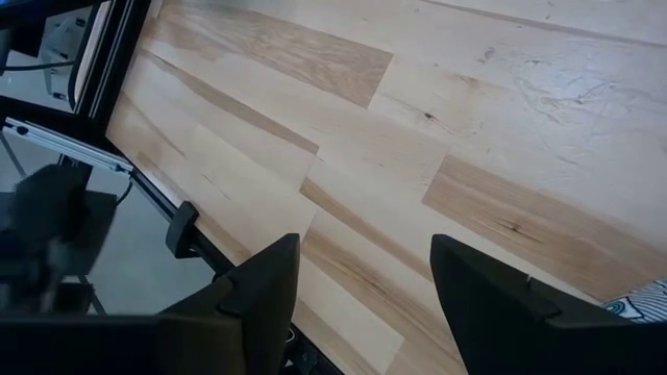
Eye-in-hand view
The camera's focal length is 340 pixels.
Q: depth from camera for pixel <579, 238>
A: It's about 18.5 cm away.
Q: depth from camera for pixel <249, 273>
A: It's about 7.5 cm away.
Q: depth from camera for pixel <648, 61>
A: It's about 17.8 cm away.
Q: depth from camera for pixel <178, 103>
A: It's about 41.1 cm away.
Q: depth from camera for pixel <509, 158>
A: It's about 20.9 cm away.
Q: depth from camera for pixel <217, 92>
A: It's about 37.3 cm away.
